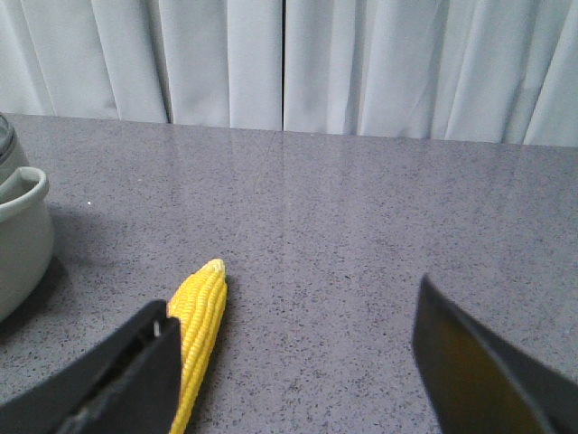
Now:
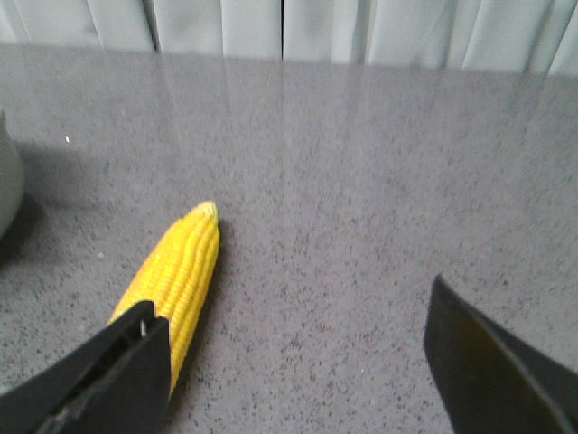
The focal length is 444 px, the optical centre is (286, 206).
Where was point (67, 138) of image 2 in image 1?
[89, 202]
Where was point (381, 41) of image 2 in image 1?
[371, 116]
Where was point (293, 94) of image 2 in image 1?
[293, 162]
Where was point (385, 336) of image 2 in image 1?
[374, 381]
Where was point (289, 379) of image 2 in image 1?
[288, 419]
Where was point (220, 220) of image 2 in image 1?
[227, 275]
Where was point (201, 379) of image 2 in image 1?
[210, 419]
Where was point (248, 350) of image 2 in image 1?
[252, 393]
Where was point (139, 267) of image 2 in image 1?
hidden
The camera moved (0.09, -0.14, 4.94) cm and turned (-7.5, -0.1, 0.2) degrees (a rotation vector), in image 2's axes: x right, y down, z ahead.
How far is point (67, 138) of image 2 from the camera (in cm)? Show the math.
Same point in image 1: (89, 202)
Lens distortion: small
With the camera's turn undone = (89, 202) rotated by (7.5, 0.1, -0.2) degrees = (88, 144)
Shift in x = 88 - 67 = 21 px
Pixels from centre = 88 - 286 = -198 px
Depth = (focal length · move right - pixels from centre · move ahead) / shift = (444 · 0.09 - (-198) · 4.94) / 21 = (39.96 - (-978.12)) / 21 = 1018.08 / 21 = 48.5 cm
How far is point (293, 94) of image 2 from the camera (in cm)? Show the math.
Same point in image 1: (293, 162)
Lens distortion: small
With the camera's turn undone = (293, 162) rotated by (7.5, 0.1, -0.2) degrees = (294, 102)
Shift in y = 102 - 94 = 8 px, too small to triangulate
Depth ≈ 58.1 cm
